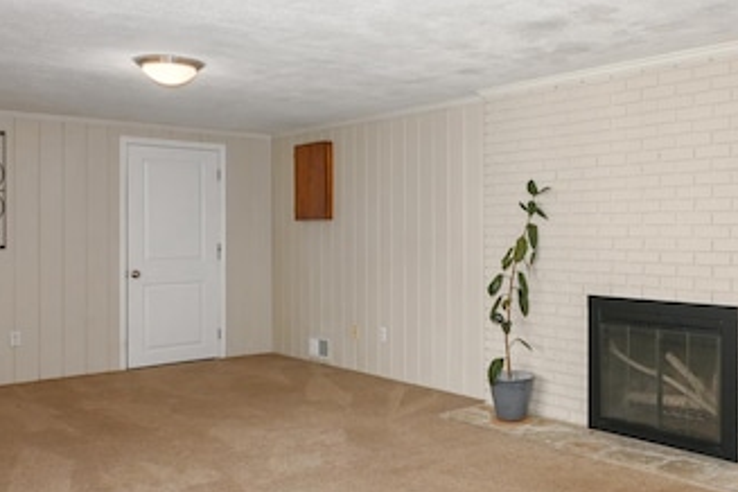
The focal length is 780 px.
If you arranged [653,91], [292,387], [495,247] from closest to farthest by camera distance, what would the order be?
[653,91] < [495,247] < [292,387]

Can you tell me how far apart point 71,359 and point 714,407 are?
219 inches

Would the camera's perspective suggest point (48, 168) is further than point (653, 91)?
Yes

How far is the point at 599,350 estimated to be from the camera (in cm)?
475

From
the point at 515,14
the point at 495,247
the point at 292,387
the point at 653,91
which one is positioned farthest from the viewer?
the point at 292,387

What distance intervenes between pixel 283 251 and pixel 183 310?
109 cm

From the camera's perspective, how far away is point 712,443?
4.07 metres

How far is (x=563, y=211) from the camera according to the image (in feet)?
16.5

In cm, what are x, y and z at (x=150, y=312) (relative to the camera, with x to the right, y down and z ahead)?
(-199, 61, 777)

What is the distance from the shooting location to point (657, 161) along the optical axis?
439 centimetres

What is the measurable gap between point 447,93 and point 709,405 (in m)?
2.84

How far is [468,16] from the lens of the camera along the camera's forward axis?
3587 millimetres

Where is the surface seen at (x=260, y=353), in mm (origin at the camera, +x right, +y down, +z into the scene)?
(-1059, 1089, 8324)

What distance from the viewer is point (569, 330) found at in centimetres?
500

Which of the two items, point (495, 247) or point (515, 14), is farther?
point (495, 247)

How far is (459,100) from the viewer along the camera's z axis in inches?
232

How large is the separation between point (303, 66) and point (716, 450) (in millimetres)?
3255

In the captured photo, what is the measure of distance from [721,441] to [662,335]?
0.67 meters

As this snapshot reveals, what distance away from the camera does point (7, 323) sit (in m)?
7.14

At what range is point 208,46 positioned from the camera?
4345mm

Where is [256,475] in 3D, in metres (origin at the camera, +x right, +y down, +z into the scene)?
(-0.56, 1.19, 4.26)

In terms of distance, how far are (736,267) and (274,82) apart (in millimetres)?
3186

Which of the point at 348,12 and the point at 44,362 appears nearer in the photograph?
the point at 348,12
